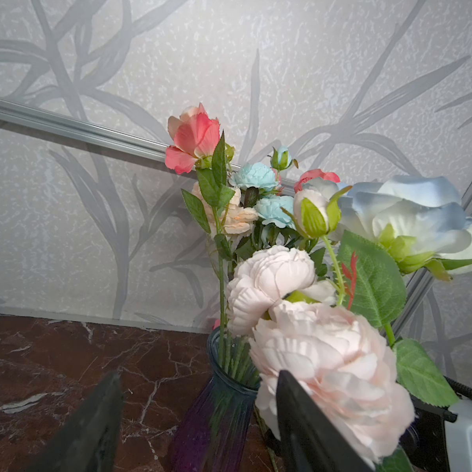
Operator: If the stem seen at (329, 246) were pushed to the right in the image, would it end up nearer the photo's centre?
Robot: no
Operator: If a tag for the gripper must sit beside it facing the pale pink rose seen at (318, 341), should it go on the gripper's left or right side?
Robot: right
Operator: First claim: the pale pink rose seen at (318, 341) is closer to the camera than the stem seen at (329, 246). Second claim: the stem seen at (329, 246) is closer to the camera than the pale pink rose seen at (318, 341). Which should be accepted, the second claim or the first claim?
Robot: the first claim
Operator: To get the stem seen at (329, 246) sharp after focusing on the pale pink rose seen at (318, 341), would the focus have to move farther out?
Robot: yes
